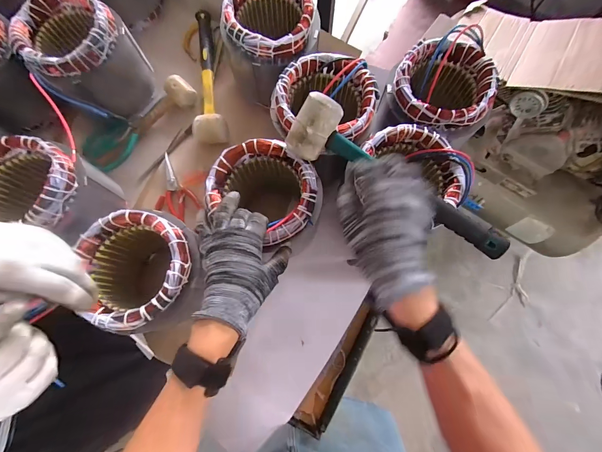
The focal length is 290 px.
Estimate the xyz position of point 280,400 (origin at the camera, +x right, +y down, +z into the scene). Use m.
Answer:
(-0.030, 0.261, 0.440)

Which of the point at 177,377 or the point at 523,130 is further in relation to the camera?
the point at 523,130

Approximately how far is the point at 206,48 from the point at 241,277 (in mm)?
495

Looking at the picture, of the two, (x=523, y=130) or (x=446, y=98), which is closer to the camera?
(x=446, y=98)

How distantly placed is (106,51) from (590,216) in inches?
48.58

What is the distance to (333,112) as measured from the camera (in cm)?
33.4

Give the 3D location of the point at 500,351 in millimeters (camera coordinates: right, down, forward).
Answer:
(877, 552, 1293)

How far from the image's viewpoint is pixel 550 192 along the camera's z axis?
3.324 ft

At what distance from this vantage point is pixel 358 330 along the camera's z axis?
1.542ft

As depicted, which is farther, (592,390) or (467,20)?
(592,390)

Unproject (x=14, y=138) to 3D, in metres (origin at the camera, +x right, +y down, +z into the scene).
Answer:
(-0.379, -0.116, 0.388)

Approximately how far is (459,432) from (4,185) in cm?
63.1

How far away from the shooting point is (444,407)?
281 millimetres

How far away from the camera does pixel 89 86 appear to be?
0.467m

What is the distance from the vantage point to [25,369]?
0.243 meters

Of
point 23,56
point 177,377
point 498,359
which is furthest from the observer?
point 498,359

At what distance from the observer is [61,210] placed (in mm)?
386

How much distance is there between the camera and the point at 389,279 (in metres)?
0.276

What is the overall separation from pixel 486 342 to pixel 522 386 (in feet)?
0.947

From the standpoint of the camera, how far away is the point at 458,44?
426mm

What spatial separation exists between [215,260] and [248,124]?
39.3cm

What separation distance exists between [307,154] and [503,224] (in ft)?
3.921

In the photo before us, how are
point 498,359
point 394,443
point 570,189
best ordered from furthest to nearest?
point 498,359 > point 570,189 > point 394,443
